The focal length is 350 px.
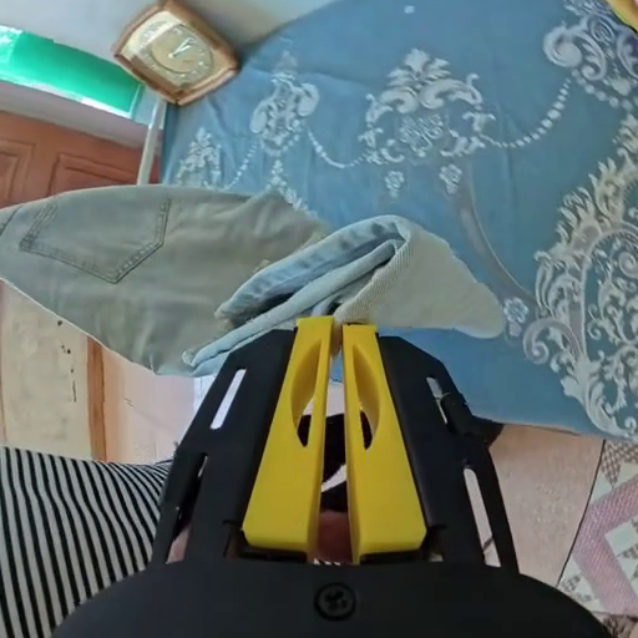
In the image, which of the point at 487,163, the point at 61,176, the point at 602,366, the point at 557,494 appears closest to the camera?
the point at 602,366

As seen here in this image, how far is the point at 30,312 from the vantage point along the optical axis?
2.488 meters

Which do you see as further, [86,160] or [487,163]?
[86,160]

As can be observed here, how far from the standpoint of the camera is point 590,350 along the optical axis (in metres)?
0.426

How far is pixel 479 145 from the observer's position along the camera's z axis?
0.542m

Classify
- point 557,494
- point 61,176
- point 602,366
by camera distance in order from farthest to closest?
point 61,176 > point 557,494 > point 602,366

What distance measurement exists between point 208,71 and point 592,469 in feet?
5.809

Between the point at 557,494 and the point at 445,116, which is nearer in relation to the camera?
the point at 445,116

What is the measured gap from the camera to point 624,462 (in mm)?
762

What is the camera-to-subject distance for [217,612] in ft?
0.135

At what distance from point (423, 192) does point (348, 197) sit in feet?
0.537

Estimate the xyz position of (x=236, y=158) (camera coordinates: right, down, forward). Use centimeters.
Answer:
(-23.9, -45.8, 92.6)

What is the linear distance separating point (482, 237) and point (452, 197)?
9.3 centimetres

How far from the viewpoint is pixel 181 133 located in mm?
1114

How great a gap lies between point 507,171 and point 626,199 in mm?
205

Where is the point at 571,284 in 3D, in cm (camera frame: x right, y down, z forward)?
(38.7, -5.7, 44.9)

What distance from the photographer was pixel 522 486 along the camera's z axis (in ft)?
3.112

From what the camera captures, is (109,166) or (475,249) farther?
(109,166)

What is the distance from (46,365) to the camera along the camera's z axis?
8.703ft

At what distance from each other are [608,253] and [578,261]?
0.167 ft

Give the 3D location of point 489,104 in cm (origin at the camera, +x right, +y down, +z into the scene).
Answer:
(30.7, -39.9, 52.6)

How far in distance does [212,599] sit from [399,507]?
0.129 ft

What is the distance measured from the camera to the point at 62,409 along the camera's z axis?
2.777 meters
